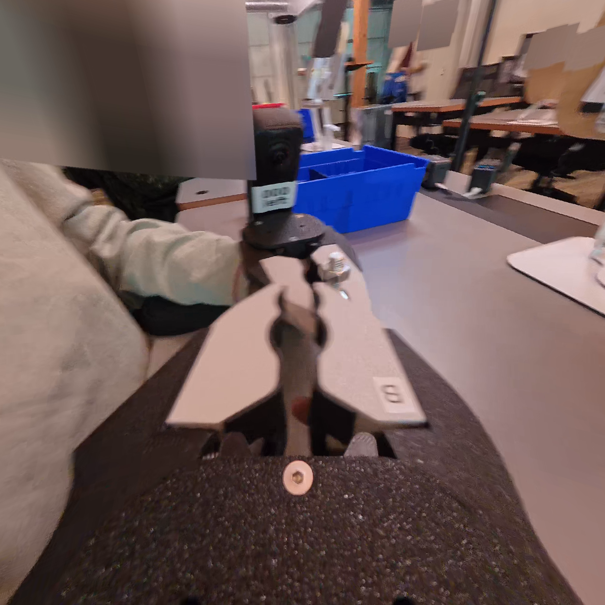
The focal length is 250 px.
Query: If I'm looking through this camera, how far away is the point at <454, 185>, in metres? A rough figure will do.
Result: 0.63 metres
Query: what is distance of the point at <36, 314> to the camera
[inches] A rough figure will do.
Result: 7 inches
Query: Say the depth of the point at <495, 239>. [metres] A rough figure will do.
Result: 0.41 metres
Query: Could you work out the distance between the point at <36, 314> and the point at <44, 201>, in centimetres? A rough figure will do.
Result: 16 centimetres
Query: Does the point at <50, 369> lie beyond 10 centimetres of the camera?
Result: yes
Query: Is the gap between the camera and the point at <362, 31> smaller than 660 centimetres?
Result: yes
